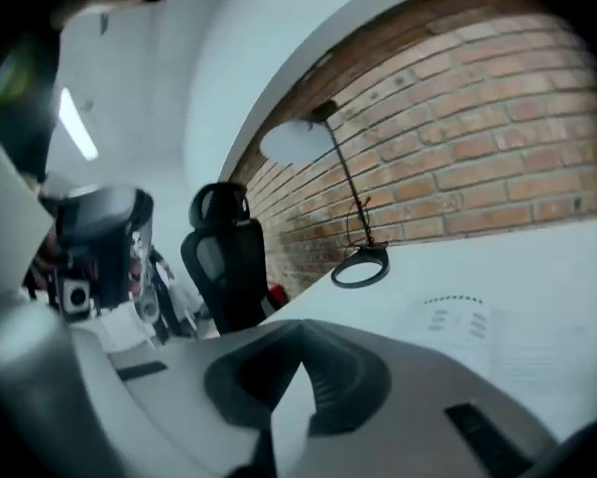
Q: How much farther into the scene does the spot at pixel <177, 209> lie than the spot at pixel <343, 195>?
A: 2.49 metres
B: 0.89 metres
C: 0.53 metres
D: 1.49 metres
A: D: 1.49 metres
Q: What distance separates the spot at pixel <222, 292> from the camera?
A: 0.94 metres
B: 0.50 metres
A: B: 0.50 metres
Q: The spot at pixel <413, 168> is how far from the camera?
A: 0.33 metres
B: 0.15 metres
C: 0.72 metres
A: A: 0.33 metres
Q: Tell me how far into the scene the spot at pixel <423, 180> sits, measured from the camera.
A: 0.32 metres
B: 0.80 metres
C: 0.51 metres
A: A: 0.32 metres
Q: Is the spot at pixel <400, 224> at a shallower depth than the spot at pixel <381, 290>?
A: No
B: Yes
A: A: No
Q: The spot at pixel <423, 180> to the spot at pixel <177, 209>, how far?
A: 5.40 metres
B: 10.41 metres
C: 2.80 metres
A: C: 2.80 metres
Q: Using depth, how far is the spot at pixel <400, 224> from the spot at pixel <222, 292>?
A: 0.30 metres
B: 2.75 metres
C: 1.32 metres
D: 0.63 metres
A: D: 0.63 metres
